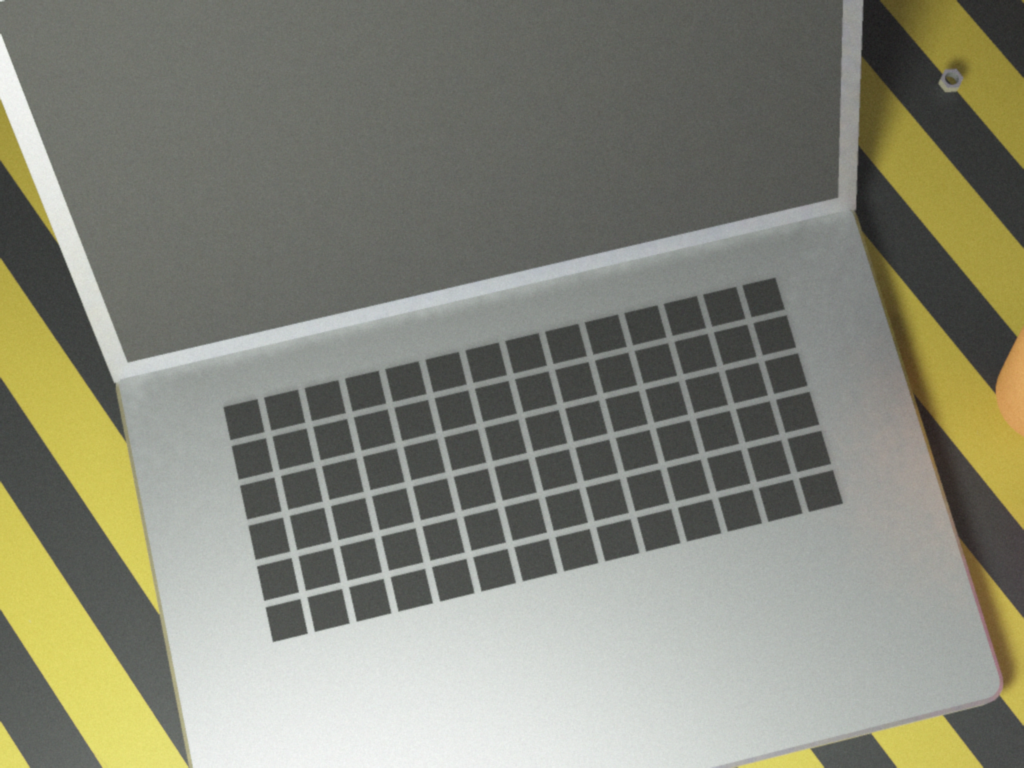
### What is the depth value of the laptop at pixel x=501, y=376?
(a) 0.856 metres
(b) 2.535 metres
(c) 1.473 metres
(a)

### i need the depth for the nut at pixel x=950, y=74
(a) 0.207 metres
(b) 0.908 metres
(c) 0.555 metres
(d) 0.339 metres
(b)

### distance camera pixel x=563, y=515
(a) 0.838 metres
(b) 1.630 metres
(a)

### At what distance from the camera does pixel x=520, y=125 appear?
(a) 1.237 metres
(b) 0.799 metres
(b)

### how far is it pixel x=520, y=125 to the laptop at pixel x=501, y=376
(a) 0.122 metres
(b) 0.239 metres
(a)

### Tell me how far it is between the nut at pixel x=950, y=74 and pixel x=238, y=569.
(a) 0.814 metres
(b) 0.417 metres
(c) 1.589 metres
(b)

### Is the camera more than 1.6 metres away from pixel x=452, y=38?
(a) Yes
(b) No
(b)

